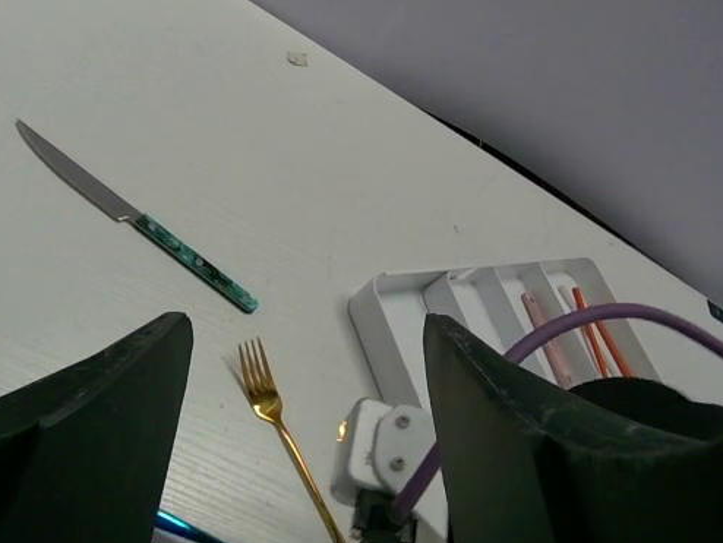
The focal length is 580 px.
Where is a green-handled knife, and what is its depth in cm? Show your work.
Location: (59, 161)
Edge pixels: (20, 135), (255, 309)
Size in the image = √((255 - 20)² + (309 - 135)²) = 292 px
True size ≈ 22.5 cm
Distance from the camera = focal length × true size / size in the image = 580 × 22.5 / 292 = 44.7 cm
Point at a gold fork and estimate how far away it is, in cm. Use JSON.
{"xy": [267, 403], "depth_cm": 42.6}
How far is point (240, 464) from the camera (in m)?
0.396
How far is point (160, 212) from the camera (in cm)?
46.7
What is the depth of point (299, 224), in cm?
53.5
